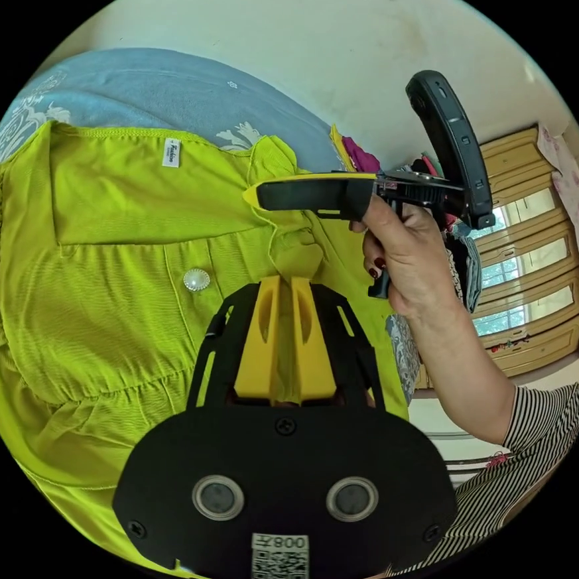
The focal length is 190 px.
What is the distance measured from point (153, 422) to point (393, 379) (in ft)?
1.430

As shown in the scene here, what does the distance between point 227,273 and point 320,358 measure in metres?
0.124

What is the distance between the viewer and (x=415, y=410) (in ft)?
4.723

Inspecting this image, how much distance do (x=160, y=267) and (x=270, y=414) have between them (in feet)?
0.435

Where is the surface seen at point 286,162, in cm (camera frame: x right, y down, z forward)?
(-0.3, -20.0, 25.4)

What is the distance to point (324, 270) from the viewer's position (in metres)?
0.253

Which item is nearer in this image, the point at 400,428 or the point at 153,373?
the point at 400,428

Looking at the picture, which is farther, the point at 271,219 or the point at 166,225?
the point at 271,219

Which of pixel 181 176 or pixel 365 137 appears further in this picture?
pixel 365 137

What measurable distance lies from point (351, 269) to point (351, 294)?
40 mm

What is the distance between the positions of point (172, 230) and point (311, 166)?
33.5 cm

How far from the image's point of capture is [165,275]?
12.6 cm

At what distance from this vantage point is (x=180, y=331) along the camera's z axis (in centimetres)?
12.7

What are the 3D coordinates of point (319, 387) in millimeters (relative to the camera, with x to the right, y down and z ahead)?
(11, 36, 63)

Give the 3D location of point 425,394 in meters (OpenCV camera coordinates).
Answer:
(1.342, 1.033, 1.379)

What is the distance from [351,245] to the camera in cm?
29.9

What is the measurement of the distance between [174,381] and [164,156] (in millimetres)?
212

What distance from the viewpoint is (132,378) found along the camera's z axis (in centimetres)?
9.4

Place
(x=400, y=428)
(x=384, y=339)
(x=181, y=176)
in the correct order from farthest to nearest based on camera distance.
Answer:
(x=384, y=339) → (x=181, y=176) → (x=400, y=428)

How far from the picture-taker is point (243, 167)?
20.2 centimetres

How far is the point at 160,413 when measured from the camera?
100 millimetres

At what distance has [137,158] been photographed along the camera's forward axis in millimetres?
114

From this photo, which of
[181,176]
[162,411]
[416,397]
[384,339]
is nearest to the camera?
[162,411]
